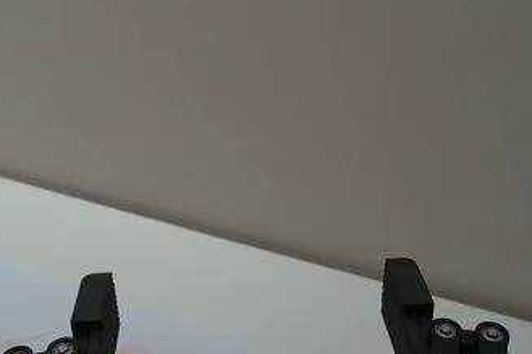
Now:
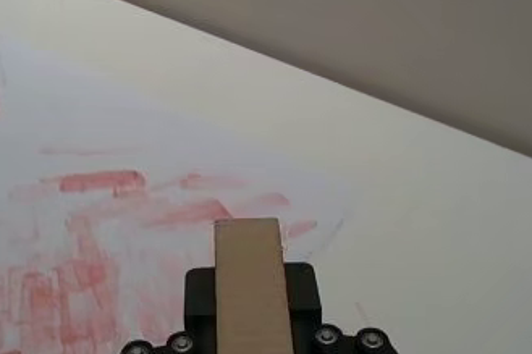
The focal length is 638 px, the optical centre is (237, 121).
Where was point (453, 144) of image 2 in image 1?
[330, 285]
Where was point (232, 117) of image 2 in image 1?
[137, 289]
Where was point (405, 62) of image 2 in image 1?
[283, 217]
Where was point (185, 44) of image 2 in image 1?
[93, 223]
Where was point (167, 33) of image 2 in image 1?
[77, 214]
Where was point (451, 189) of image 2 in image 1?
[329, 328]
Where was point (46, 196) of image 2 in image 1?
out of view
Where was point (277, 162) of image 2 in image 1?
[178, 326]
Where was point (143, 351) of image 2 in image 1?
on the gripper
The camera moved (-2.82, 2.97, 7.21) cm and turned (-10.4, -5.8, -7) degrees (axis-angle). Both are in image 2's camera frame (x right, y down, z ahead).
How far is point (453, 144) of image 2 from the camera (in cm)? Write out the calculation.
Same point in image 1: (330, 285)
Lens distortion: small
With the camera's turn undone = (330, 285) rotated by (10.4, 5.8, 7) degrees = (380, 182)
Parallax in x = 380 - 453 = -73 px
Pixels from centre = 380 - 237 = 143 px
Depth = (focal length * move right - pixels from centre * move ahead) / parallax = (638 * (-2.82) - 143 * 7.21) / (-73) = (-1799.16 - 1031.03) / (-73) = -2830.19 / (-73) = 38.8 cm
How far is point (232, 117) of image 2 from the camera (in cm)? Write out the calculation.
Same point in image 1: (137, 289)
Lens distortion: small
With the camera's turn undone = (137, 289) rotated by (10.4, 5.8, 7) degrees = (192, 160)
Parallax in y = 160 - 117 = 43 px
Pixels from centre = 160 - 121 = 39 px
Depth = (focal length * move down - pixels from centre * move ahead) / parallax = (638 * 2.97 - 39 * 7.21) / 43 = (1894.86 - 281.19) / 43 = 1613.67 / 43 = 37.5 cm
